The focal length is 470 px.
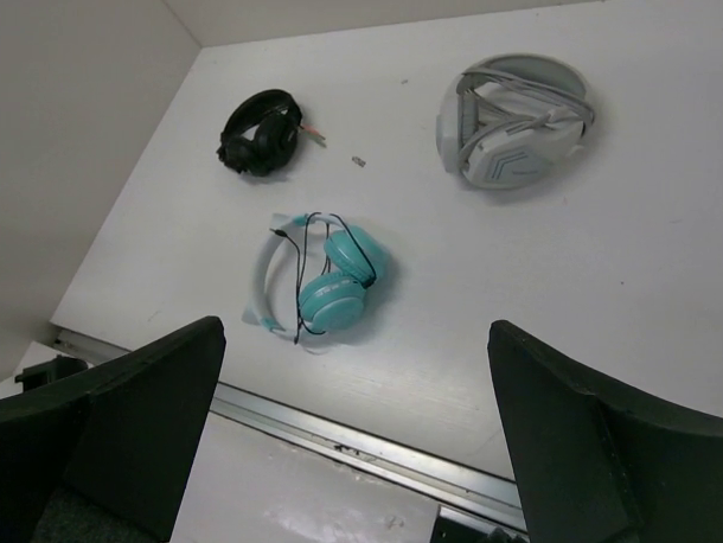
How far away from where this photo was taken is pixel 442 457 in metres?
0.511

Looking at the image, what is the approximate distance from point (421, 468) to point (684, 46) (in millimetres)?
637

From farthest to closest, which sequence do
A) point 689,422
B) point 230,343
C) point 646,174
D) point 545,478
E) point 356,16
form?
1. point 356,16
2. point 230,343
3. point 646,174
4. point 545,478
5. point 689,422

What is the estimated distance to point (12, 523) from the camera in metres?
0.067

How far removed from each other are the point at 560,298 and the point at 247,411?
42.9 centimetres

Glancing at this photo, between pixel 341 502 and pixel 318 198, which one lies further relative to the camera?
pixel 318 198

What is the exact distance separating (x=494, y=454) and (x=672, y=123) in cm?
45.6

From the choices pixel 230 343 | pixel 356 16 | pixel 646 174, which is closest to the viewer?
pixel 646 174

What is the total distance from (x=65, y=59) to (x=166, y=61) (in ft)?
0.720

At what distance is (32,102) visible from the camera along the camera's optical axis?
2.683 ft

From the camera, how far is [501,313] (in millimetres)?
549

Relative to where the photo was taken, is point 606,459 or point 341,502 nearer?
point 606,459

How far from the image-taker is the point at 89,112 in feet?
2.958

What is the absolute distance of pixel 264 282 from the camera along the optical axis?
71.6 cm

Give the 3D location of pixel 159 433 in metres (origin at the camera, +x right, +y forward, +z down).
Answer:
(-0.046, 0.106, 0.037)

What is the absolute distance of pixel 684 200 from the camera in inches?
20.45

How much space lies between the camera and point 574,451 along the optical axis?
0.279ft

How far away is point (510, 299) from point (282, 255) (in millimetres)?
350

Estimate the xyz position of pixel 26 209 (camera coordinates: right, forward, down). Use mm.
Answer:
(-596, 832, -111)

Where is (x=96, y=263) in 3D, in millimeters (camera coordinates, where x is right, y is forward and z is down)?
(-512, 903, -15)

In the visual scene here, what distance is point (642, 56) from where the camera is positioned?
619mm

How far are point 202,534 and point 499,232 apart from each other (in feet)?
1.745

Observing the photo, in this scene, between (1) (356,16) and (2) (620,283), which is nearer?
(2) (620,283)
